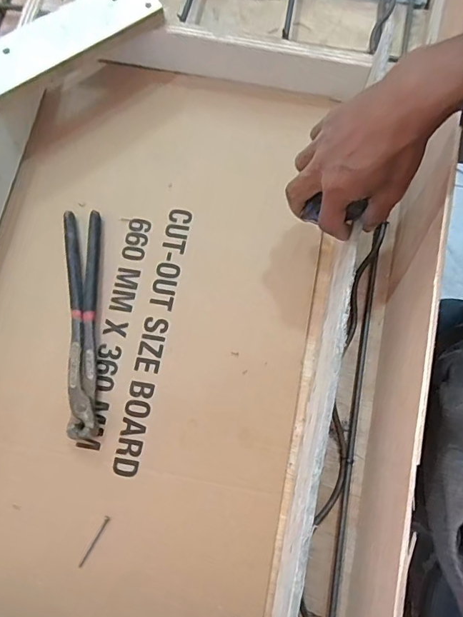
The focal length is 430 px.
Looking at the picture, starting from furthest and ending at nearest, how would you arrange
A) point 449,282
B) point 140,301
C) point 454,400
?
point 449,282 → point 140,301 → point 454,400

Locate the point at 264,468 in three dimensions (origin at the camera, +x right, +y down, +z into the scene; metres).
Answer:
(0.034, 0.164, 0.418)

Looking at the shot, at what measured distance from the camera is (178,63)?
1.800 feet

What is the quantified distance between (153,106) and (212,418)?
378mm

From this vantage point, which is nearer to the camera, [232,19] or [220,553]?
[220,553]

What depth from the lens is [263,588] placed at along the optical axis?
1.265 ft

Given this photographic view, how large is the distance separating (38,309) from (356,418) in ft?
1.200

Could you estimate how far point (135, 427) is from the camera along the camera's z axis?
17.10 inches

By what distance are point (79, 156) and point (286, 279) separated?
0.287m

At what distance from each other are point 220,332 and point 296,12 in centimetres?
42.8

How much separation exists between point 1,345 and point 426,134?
45.2cm

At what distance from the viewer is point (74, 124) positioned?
553 mm

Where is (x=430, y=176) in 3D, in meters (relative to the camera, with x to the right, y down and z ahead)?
(0.191, -0.123, 0.427)

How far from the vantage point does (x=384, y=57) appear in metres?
0.459

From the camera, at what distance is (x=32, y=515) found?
0.414 m

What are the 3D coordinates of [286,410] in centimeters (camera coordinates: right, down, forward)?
(5.7, 10.9, 43.7)

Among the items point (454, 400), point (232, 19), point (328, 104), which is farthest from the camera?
point (232, 19)

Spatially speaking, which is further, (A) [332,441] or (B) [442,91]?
(A) [332,441]

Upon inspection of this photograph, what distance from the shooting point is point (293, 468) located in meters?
0.422

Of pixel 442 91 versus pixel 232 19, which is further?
pixel 232 19

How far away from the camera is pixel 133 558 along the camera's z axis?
0.399 m

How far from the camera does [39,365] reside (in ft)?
1.537

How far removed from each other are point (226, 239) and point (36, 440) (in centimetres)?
29.7
